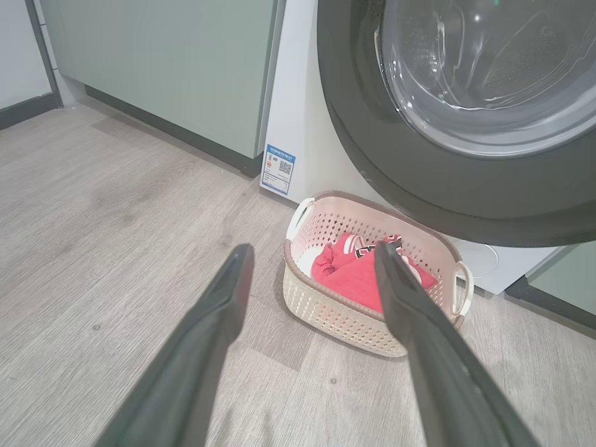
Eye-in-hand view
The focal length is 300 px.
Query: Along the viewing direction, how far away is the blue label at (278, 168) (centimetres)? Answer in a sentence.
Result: From where the picture was taken, the blue label at (278, 168) is about 69.6 cm away.
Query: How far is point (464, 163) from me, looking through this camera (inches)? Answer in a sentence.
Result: The camera sees point (464, 163) at a depth of 17.8 in.
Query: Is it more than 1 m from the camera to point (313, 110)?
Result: no
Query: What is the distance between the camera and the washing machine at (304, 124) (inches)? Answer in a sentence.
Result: From where the picture was taken, the washing machine at (304, 124) is about 23.5 in away.
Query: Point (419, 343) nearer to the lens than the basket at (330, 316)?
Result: yes
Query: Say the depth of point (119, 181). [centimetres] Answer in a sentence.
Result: From where the picture was taken, point (119, 181) is about 72.6 cm away.
